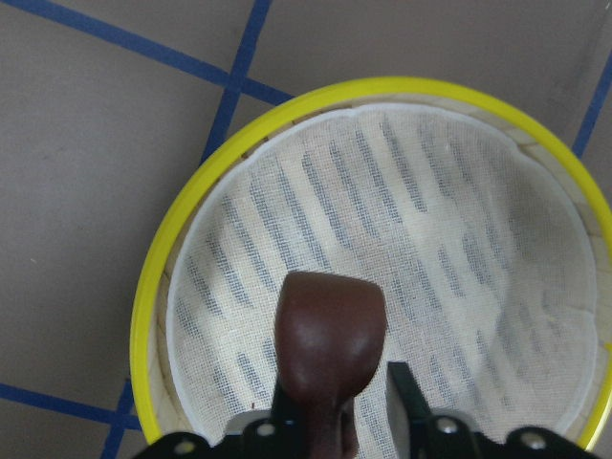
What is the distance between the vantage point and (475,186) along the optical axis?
0.726 ft

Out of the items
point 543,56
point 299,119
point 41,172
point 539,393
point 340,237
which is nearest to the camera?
point 299,119

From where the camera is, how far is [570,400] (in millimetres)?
222

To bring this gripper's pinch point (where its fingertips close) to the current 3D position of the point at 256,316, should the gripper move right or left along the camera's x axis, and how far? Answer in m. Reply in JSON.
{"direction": "left", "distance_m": 0.038}

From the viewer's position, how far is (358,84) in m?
0.178

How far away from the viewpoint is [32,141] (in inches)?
10.46

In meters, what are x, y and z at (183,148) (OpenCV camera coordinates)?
(-0.080, -0.050, 0.279)

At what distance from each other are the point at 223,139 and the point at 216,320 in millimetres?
125

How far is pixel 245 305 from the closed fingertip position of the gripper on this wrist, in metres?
0.070

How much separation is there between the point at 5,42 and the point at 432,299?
28.2 cm

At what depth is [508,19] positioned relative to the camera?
298 millimetres

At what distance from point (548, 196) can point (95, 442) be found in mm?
320

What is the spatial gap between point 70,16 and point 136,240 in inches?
5.42

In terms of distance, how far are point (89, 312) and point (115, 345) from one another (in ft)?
0.091

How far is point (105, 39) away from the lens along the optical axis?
26.3cm

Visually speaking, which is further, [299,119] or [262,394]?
[262,394]

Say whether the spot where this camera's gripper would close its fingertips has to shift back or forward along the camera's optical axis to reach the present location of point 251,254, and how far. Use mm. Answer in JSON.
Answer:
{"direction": "forward", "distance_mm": 48}

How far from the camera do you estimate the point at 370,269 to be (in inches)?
8.65

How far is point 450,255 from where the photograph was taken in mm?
225

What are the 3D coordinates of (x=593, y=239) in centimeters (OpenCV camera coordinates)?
(13.2, 0.5, 20.5)

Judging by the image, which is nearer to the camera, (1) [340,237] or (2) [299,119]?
(2) [299,119]

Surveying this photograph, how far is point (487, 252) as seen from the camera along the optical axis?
22.8 centimetres

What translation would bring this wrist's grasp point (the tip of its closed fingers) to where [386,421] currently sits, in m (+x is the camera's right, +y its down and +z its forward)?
(0.031, 0.050, 0.089)

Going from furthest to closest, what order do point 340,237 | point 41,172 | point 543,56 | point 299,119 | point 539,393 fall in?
point 543,56 → point 41,172 → point 539,393 → point 340,237 → point 299,119

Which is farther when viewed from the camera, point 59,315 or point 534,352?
point 59,315

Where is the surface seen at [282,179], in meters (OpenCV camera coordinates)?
(-0.013, -0.023, 0.207)
